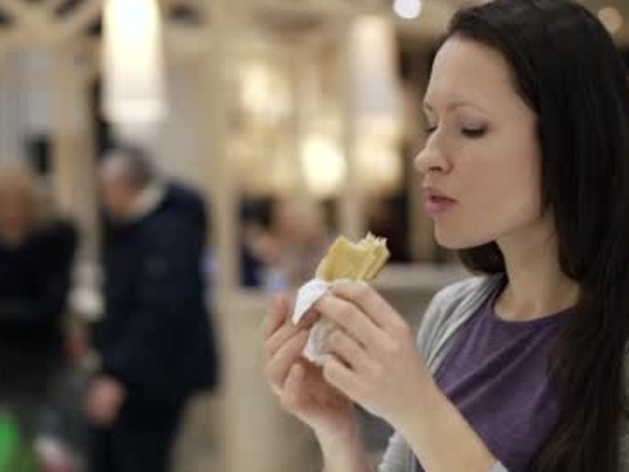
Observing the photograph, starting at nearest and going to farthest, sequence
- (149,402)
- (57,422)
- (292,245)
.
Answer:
(149,402) → (57,422) → (292,245)

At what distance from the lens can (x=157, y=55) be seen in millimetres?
5279

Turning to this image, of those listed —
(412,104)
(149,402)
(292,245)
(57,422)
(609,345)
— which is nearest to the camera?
(609,345)

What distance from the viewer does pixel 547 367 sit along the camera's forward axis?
4.24 feet

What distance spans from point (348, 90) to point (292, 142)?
5220 millimetres

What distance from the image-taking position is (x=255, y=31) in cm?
945

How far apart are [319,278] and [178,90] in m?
10.6

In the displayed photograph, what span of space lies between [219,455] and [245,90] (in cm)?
564

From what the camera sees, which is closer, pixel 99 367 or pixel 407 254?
pixel 99 367

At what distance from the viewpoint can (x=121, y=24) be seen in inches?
204

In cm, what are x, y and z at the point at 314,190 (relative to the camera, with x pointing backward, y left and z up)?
(-1117, 0, 40)

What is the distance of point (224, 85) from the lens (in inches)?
229

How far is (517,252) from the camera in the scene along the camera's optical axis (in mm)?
1356

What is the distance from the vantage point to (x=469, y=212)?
4.22 feet

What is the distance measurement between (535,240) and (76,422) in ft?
13.8

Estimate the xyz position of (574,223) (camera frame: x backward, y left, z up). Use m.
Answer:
(-1.27, -0.26, 0.01)

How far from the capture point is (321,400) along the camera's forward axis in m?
1.40

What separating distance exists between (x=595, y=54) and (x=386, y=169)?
33.2 feet

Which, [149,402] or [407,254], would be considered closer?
[149,402]

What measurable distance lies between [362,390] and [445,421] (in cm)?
8

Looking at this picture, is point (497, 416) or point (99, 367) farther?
point (99, 367)

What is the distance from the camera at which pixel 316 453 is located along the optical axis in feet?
19.7

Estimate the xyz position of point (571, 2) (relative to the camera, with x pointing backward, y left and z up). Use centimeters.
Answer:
(-131, -27, 24)
